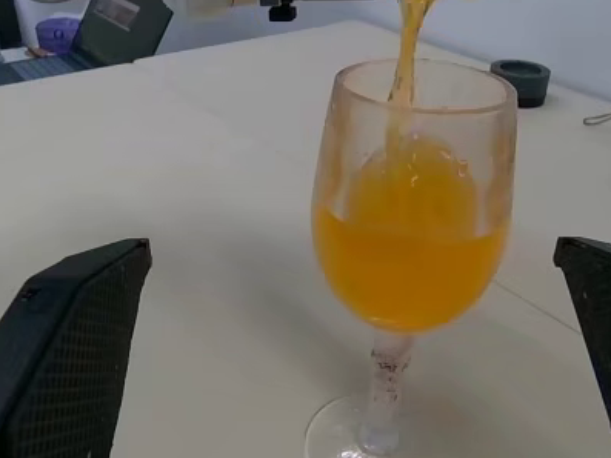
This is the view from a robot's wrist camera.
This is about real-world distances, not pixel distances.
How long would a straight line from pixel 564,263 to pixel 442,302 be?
118 mm
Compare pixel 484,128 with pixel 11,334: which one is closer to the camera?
pixel 11,334
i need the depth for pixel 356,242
211 mm
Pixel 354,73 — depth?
213 mm
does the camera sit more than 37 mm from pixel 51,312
yes
